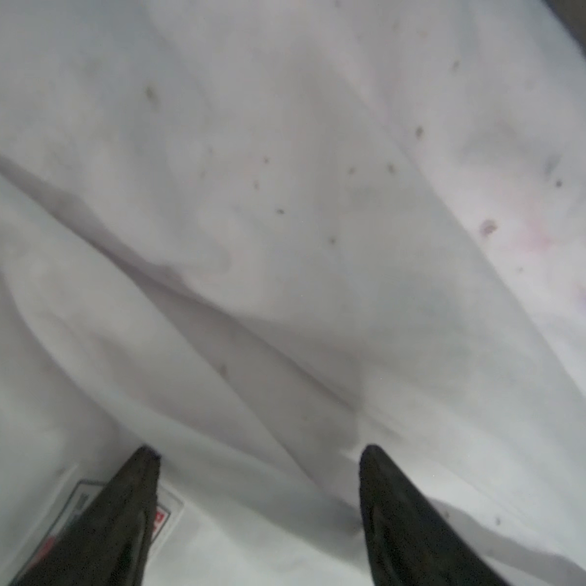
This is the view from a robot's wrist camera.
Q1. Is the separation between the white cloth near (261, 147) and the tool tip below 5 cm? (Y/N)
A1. N

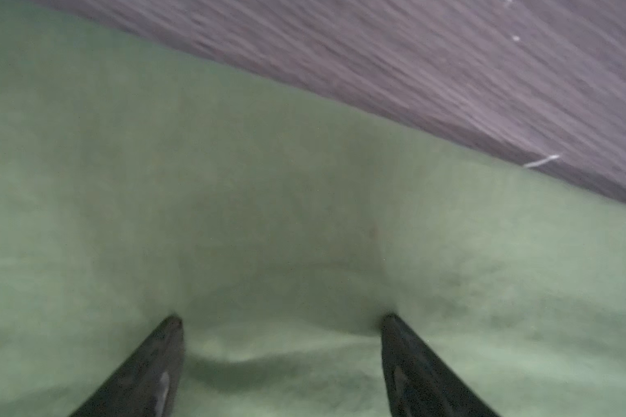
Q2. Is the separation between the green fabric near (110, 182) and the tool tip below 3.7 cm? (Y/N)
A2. N

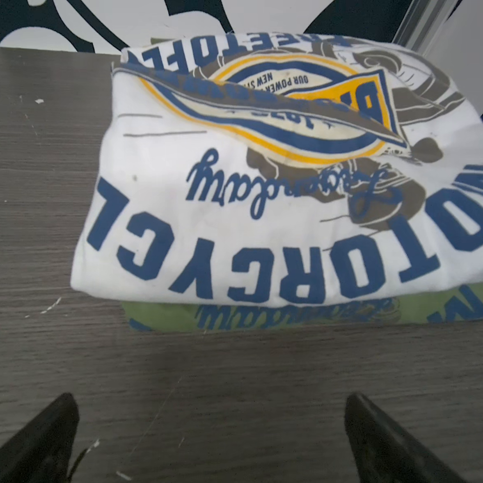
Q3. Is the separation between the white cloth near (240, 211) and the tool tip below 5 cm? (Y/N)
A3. N

